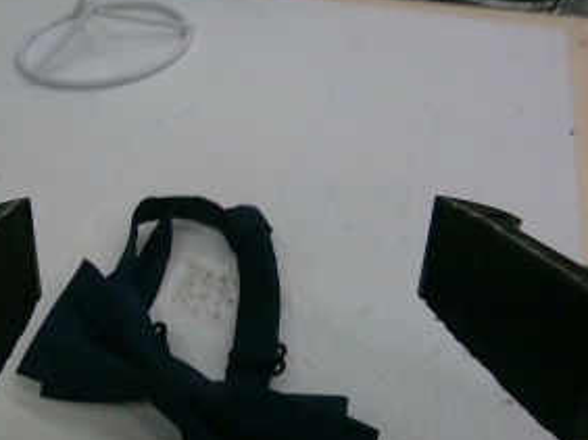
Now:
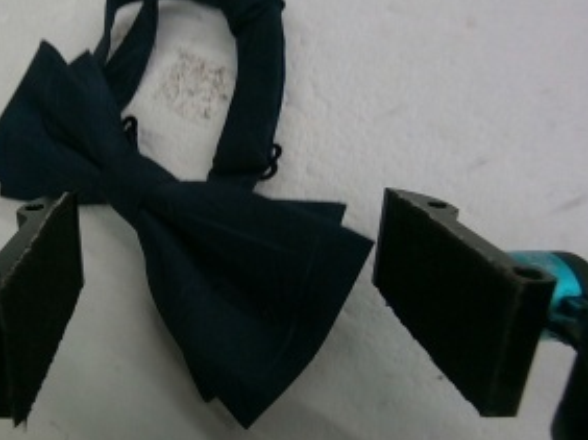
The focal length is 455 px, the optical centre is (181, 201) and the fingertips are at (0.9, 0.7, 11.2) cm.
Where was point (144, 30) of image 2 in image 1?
[161, 246]
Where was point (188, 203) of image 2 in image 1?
[224, 402]
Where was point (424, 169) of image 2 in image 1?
[396, 360]
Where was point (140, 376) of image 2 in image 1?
out of view
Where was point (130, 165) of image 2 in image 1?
[170, 369]
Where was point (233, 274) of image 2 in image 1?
out of view
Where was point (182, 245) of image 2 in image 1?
[215, 438]
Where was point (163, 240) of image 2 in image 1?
[204, 437]
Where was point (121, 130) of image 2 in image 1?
[154, 335]
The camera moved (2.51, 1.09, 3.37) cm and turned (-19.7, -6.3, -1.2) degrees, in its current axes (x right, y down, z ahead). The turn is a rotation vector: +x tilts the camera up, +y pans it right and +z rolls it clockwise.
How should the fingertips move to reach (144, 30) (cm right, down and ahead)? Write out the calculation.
In image 1: (161, 246)
Lens distortion: small
With the camera's turn undone = (161, 246) rotated by (19.7, 6.3, 1.2) degrees = (212, 87)
Parallax in x = 212 − 144 = 68 px
Pixels from centre = 212 − 181 = 31 px
Depth = (focal length × move right − pixels from centre × move ahead) ÷ parallax = (455 × 2.51 − 31 × 3.37) ÷ 68 = (1142.05 − 104.47) ÷ 68 = 1037.58 ÷ 68 = 15.3 cm
Right of the camera = (x − centre x) × depth ÷ focal length = (144 − 181) × 15.3 ÷ 455 = -1.2 cm
Down from the camera = (y − centre y) × depth ÷ focal length = (30 − 201) × 15.3 ÷ 455 = -5.8 cm
Offset = (right, down, depth) − fingertips = (-1.2, -5.8, 15.3) − (0.9, 0.7, 11.2) = (-2.1, -6.5, 4.1) cm
Between the fingers? no
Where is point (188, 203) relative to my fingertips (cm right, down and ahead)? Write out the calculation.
In image 1: (224, 402)
Lens distortion: small
With the camera's turn undone = (224, 402) rotated by (19.7, 6.3, 1.2) degrees = (267, 237)
Parallax in x = 267 − 188 = 79 px
Pixels from centre = 267 − 181 = 86 px
Depth = (focal length × move right − pixels from centre × move ahead) ÷ parallax = (455 × 2.51 − 86 × 3.37) ÷ 79 = (1142.05 − 289.82) ÷ 79 = 852.23 ÷ 79 = 10.8 cm
Right of the camera = (x − centre x) × depth ÷ focal length = (188 − 181) × 10.8 ÷ 455 = 0.2 cm
Down from the camera = (y − centre y) × depth ÷ focal length = (203 − 201) × 10.8 ÷ 455 = 0.0 cm
Offset = (right, down, depth) − fingertips = (0.2, 0.0, 10.8) − (0.9, 0.7, 11.2) = (-0.7, -0.7, -0.4) cm
Between the fingers? yes
